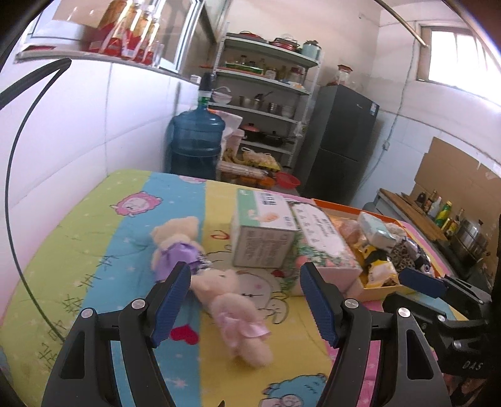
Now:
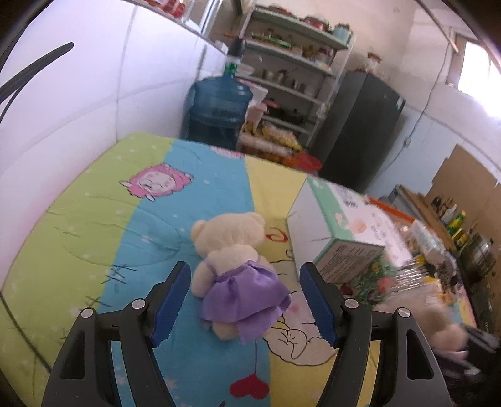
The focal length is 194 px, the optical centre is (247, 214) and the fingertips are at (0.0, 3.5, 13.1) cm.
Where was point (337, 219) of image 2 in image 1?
[249, 213]
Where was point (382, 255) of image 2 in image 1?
[300, 239]
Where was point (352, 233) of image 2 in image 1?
[259, 221]
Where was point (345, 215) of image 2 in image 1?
[258, 210]
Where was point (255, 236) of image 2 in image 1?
[188, 229]
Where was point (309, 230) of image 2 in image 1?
[235, 226]
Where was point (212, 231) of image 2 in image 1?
[162, 230]
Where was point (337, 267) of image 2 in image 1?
[257, 251]
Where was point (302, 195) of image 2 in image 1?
[234, 202]
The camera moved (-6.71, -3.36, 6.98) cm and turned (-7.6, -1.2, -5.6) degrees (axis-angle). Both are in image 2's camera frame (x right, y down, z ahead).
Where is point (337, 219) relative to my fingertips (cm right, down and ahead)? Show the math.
Match in image 1: (249, 213)
Lens distortion: too large to triangulate
Depth by eye ~ 14.9 cm
Right of the camera ~ 7.6 cm
Down from the camera ~ 0.5 cm
Offset = (right, down, depth) - fingertips = (7.6, 0.5, 14.9) - (0.0, 3.5, 13.1) = (7.6, -3.0, 1.8) cm
If I closed now, would that point be between the fingertips? no
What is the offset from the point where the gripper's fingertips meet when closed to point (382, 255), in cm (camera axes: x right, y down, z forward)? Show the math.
Match in image 1: (300, 239)
Lens distortion: too large to triangulate
Depth by eye ~ 15.3 cm
Right of the camera ~ 13.3 cm
Down from the camera ~ 4.0 cm
Offset = (right, down, depth) - fingertips = (13.3, 4.0, 15.3) - (0.0, 3.5, 13.1) = (13.3, 0.5, 2.2) cm
If I closed now, would that point be between the fingertips? no
